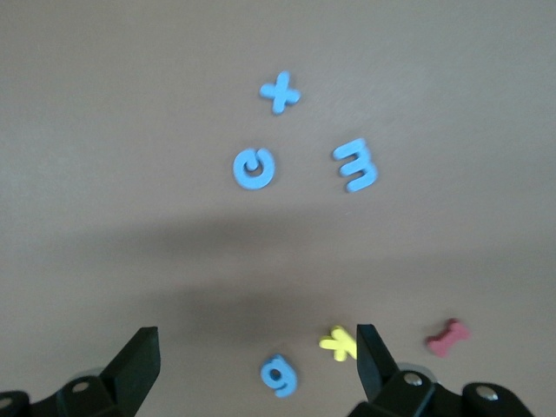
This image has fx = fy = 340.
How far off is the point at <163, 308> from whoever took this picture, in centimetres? 28.3 cm
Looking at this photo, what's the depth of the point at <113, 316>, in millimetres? 286 mm
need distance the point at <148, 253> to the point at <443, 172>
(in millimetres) 246 mm
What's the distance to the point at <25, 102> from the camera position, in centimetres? 26.7 cm
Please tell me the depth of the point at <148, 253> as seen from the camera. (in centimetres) 27.8 cm
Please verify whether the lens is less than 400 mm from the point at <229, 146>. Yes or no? yes
